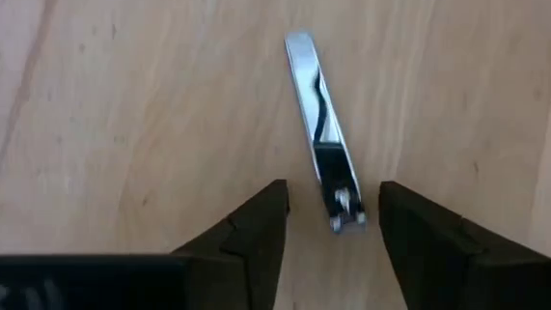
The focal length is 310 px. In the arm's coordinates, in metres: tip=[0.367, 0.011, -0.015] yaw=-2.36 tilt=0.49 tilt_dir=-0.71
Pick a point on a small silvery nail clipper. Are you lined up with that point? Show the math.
Small silvery nail clipper: at (321, 127)
Where the gripper would land: (330, 190)
Error right in the picture ~ -0.004 m
Error up in the picture ~ 0.020 m
Picture right, in the arm's axes = (cos(yaw), sin(yaw)) = (cos(-2.36), sin(-2.36)) = (-0.710, -0.704)
Picture up, in the arm's axes = (-sin(yaw), cos(yaw)) = (0.704, -0.710)
Move = error right * picture right + error up * picture up = -0.004 * (-0.710, -0.704) + 0.020 * (0.704, -0.710) = (0.017, -0.011) m
New position = tip + move = (0.367, 0.011) + (0.017, -0.011) = (0.384, 0.000) m
Length of the move = sqrt(0.017**2 + (-0.011)**2) = 0.02025 m
Lined up (within 0.02 m)? 0.02025 >= 0.02, so no
